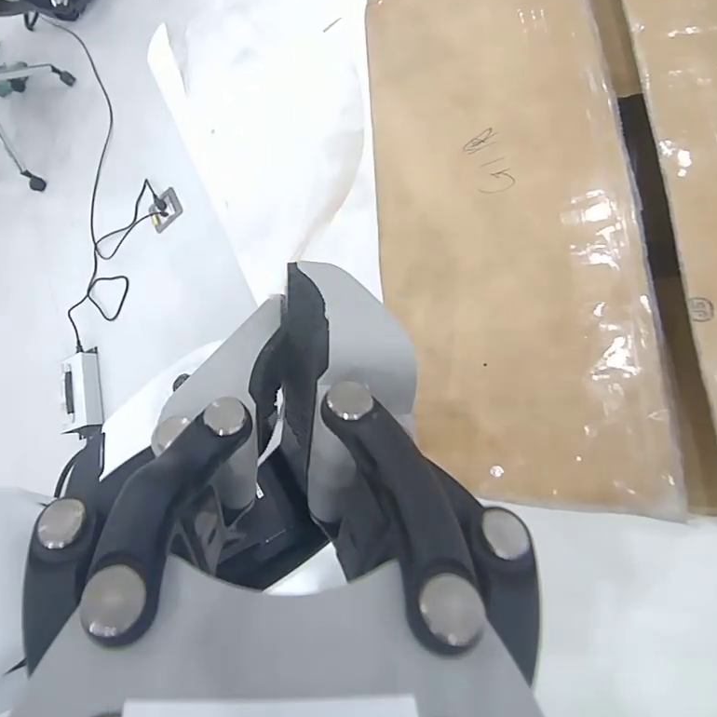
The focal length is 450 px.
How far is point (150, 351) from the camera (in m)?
1.378
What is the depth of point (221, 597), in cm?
6.0
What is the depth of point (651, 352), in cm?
17.3
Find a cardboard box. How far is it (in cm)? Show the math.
Location: (515, 276)
Edge pixels: (380, 246), (633, 199)
Apparent size = sqrt((633 - 380)**2 + (246 - 199)**2) = 257 px
Physical size ~ 11.8 cm
Depth = focal length * physical size / apparent size = 450 * 11.8 / 257 = 20.7 cm
